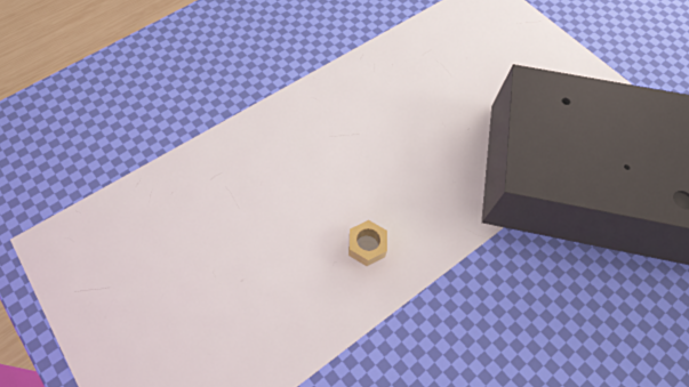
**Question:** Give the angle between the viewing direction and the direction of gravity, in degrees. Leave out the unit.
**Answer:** 27

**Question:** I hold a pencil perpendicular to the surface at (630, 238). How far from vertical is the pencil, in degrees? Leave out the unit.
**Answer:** 90

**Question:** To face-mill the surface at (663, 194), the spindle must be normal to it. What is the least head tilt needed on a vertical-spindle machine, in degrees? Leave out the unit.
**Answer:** 0

